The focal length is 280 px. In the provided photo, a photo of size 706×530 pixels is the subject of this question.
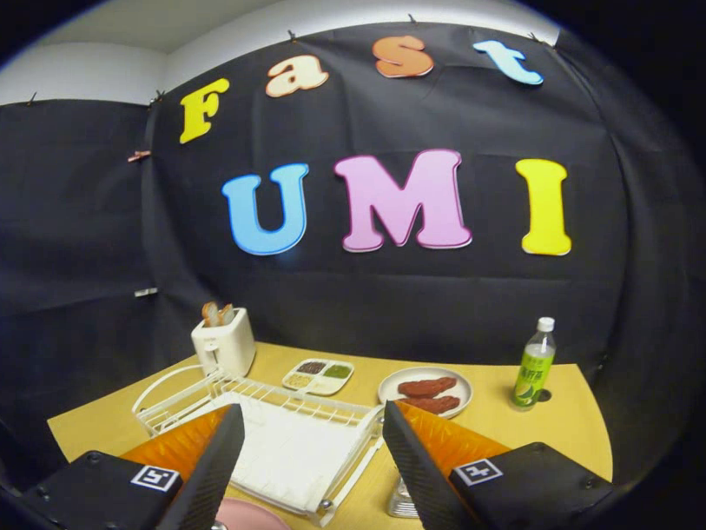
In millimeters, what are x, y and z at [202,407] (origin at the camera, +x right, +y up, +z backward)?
(-331, -363, -497)

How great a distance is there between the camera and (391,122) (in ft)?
2.368

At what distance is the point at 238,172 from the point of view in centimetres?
88.0

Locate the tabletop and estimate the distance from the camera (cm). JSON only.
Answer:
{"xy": [533, 428], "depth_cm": 36.4}

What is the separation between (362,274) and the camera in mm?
806

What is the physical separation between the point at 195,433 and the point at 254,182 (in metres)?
0.910

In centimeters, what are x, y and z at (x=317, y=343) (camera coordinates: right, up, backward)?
(-11.1, -28.9, -87.6)

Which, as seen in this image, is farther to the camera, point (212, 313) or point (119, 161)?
point (119, 161)

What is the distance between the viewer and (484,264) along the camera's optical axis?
2.318 ft

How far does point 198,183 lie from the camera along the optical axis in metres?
0.937

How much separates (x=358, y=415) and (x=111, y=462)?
50.9 centimetres

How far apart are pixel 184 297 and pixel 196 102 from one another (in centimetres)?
99.2

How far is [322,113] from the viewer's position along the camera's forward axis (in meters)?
0.771

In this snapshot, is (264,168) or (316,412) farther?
(264,168)

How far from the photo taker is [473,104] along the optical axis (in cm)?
64.3

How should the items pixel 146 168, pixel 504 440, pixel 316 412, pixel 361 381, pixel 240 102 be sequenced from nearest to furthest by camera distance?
pixel 504 440
pixel 316 412
pixel 361 381
pixel 240 102
pixel 146 168

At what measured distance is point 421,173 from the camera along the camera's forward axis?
723 mm

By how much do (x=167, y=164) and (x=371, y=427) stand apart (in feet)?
4.299
